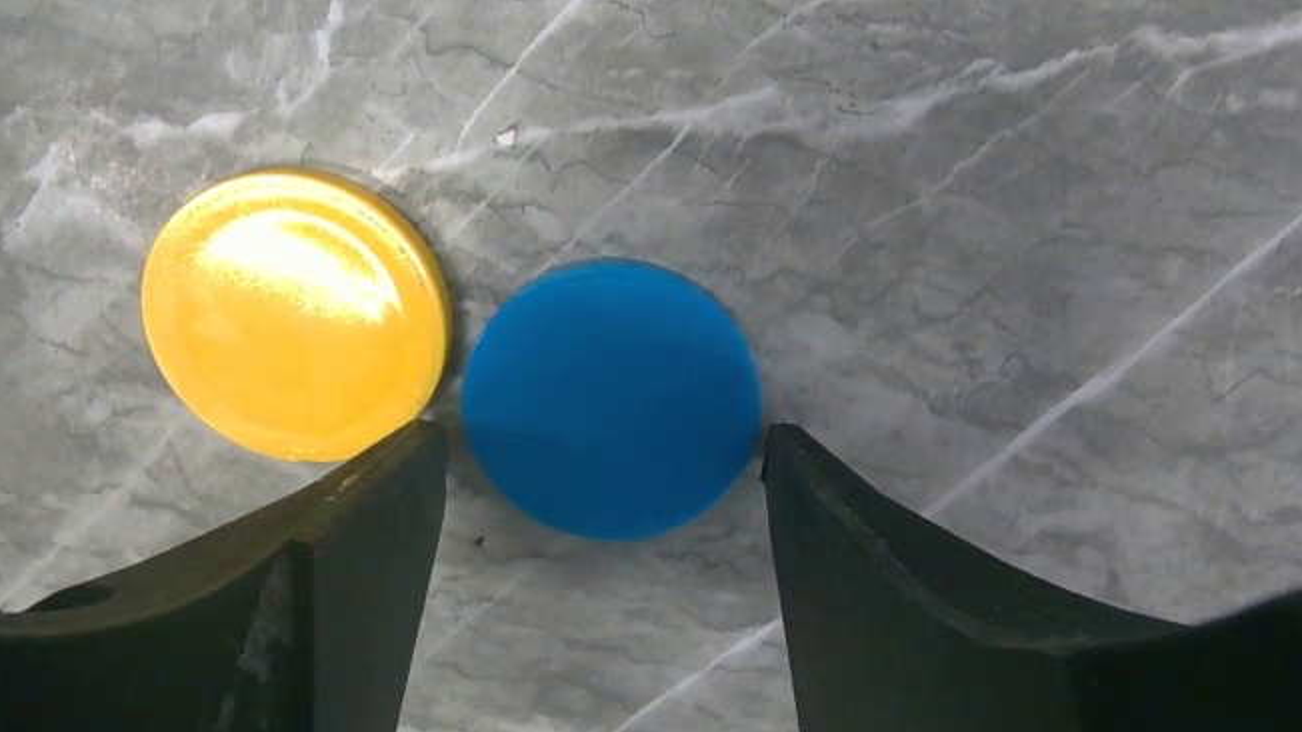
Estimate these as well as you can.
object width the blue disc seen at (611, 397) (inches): 2
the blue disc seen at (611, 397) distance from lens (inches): 6
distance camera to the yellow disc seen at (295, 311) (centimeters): 14
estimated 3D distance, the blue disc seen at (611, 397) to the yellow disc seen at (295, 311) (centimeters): 5
